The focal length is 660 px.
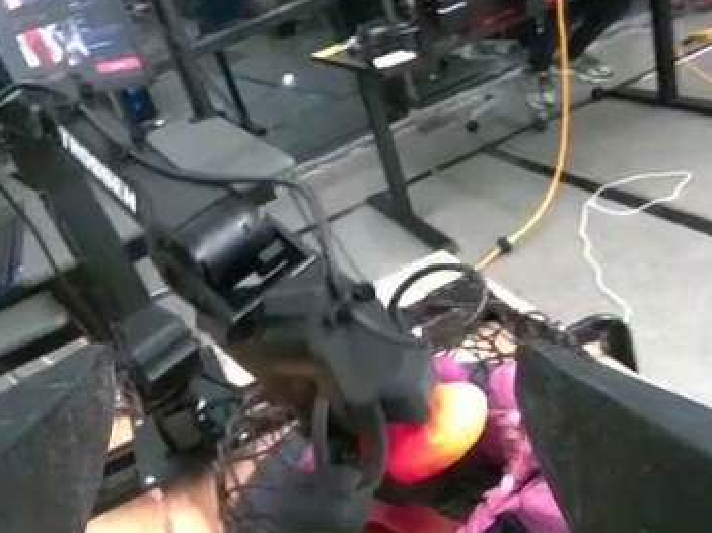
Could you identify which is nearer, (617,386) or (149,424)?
(617,386)

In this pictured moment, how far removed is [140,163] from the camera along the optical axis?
0.44 m

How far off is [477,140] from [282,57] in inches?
45.07

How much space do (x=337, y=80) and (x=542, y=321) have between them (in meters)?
3.32

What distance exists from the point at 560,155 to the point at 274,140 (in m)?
1.51

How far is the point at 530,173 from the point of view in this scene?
3.02 meters

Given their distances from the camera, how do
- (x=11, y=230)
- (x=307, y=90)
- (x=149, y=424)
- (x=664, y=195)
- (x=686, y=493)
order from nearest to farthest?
1. (x=686, y=493)
2. (x=149, y=424)
3. (x=11, y=230)
4. (x=664, y=195)
5. (x=307, y=90)

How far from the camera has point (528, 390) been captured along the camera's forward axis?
10.8 cm

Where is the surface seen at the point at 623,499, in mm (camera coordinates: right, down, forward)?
(32, 29, 86)

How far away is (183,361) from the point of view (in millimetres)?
643

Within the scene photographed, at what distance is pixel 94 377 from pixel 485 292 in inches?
26.65

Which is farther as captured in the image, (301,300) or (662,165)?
(662,165)

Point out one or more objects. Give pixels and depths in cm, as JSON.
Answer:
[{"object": "mango", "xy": [443, 426], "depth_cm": 47.3}]

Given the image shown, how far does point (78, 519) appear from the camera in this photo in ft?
0.28

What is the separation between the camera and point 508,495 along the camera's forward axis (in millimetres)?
471

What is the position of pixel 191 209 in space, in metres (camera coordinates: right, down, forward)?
(-0.107, -0.037, 0.417)

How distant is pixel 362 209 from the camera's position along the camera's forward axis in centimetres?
316.9

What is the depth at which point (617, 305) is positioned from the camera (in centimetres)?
211.0
